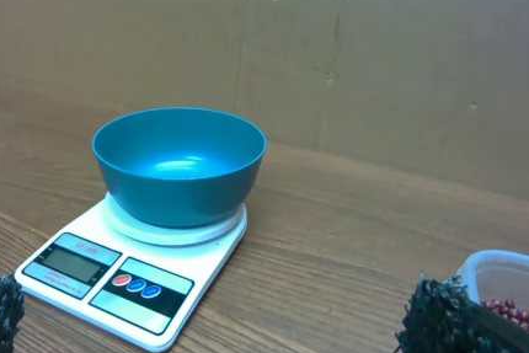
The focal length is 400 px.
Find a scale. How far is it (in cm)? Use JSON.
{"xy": [124, 271], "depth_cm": 33.8}
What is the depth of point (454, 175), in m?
0.563
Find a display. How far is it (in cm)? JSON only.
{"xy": [64, 261], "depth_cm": 34.6}
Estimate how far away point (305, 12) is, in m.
0.579
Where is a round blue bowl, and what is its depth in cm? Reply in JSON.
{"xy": [178, 154], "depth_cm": 46.9}
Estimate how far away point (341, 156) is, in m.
0.624
